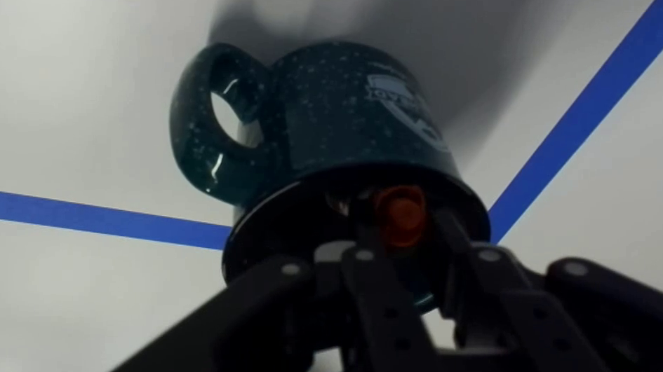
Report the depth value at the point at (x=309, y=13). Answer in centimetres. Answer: 22.4 centimetres
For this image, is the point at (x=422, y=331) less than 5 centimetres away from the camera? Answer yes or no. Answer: No
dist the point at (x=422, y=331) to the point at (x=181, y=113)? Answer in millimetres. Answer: 120 millimetres
